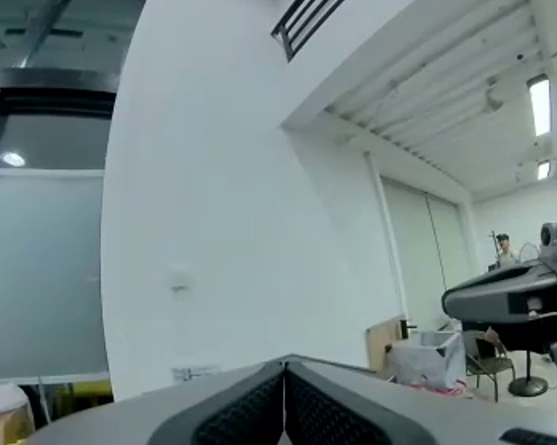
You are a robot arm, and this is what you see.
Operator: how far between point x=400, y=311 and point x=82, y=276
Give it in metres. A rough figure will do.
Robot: 2.5 meters.
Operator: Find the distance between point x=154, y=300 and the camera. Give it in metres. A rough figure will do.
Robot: 1.0 meters.
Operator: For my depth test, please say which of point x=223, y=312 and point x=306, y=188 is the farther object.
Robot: Point x=306, y=188.
